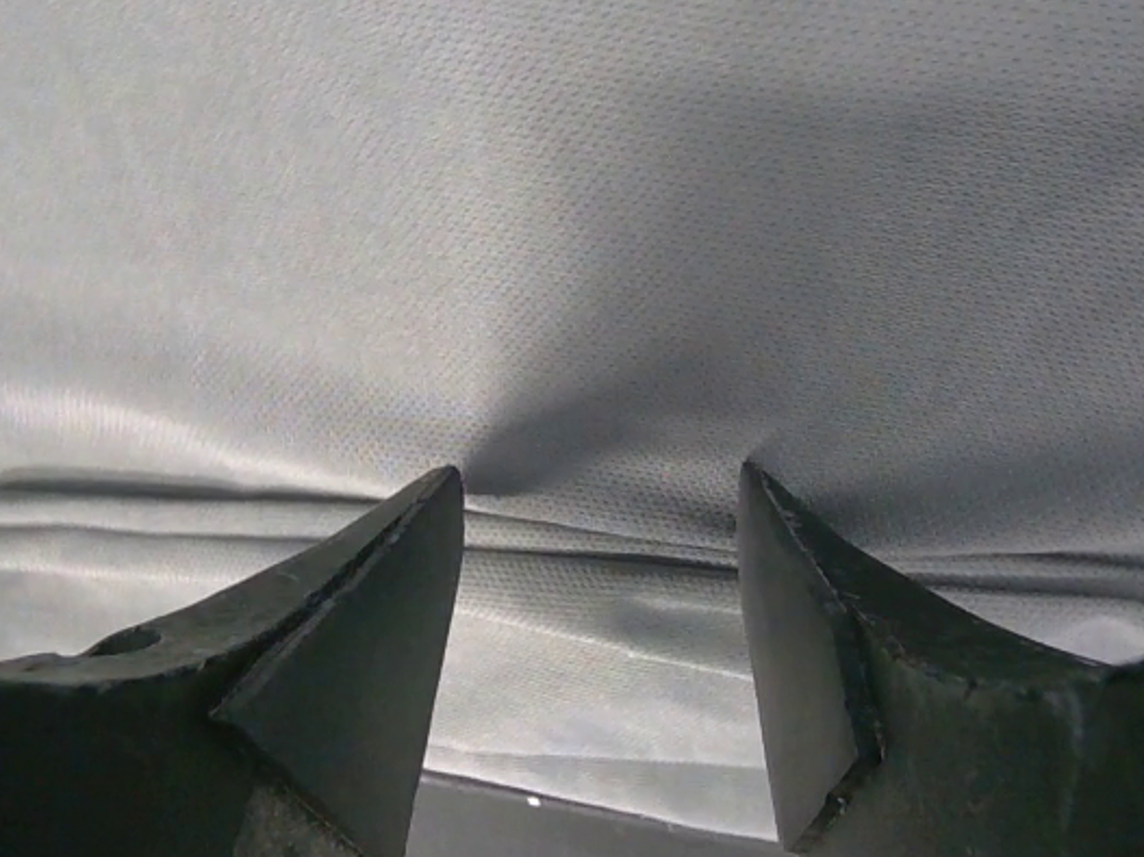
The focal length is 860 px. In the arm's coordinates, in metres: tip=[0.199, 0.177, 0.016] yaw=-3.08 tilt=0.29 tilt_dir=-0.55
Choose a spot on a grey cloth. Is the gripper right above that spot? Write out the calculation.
Grey cloth: pixel (593, 189)
Where the gripper would land: (601, 479)
Offset right in the image ≈ -0.001 m
Offset up in the image ≈ 0.055 m
Image right, in the arm's axes = (cos(yaw), sin(yaw)) = (cos(-3.08), sin(-3.08)) = (-0.998, -0.062)
Image up, in the arm's axes = (-sin(yaw), cos(yaw)) = (0.062, -0.998)
Move = offset right × image right + offset up × image up = -0.001 × (-0.998, -0.062) + 0.055 × (0.062, -0.998) = (0.004, -0.055) m
Goal = tip + move = (0.199, 0.177) + (0.004, -0.055) = (0.203, 0.122) m
Distance to move = √(0.004² + (-0.055)²) = 0.055 m
Lined up (within 0.02 m)? 0.055 ≥ 0.02, so no
